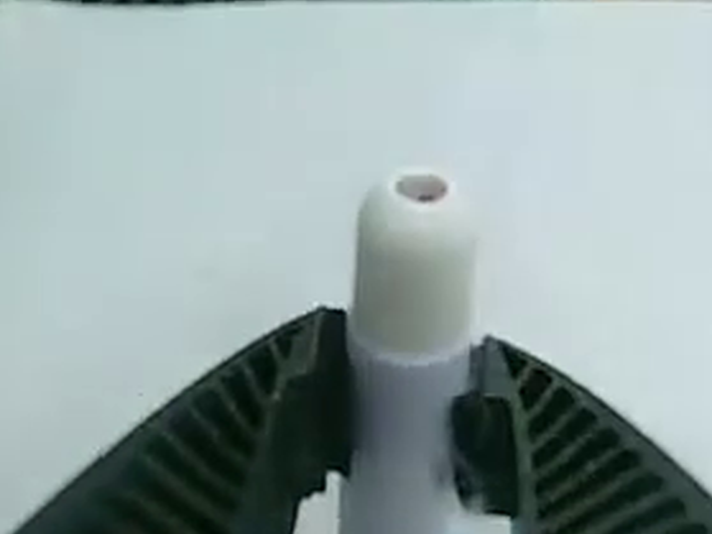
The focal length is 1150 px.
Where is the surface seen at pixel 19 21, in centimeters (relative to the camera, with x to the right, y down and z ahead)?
(-20.3, -14.9, 70.9)

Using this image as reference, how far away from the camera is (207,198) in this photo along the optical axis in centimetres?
55.4

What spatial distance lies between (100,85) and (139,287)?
0.152 metres

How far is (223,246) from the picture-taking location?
0.532m

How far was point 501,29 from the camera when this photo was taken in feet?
1.741

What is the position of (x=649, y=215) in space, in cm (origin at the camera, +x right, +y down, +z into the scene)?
(11.4, -2.0, 43.9)

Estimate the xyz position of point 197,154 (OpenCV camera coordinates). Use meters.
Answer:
(-0.078, -0.056, 0.574)

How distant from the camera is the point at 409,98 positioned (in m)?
0.532

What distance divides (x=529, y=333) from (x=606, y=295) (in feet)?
0.106

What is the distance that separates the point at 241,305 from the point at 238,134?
103 mm

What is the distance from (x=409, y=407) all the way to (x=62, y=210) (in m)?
0.484

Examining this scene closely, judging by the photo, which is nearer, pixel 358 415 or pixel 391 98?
pixel 358 415

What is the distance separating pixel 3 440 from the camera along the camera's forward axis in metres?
0.523

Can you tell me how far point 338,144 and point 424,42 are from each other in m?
0.067

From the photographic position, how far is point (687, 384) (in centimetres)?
39.6

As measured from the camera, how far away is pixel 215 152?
1.869 ft

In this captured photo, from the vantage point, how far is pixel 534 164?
18.83 inches

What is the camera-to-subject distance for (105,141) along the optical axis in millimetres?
609
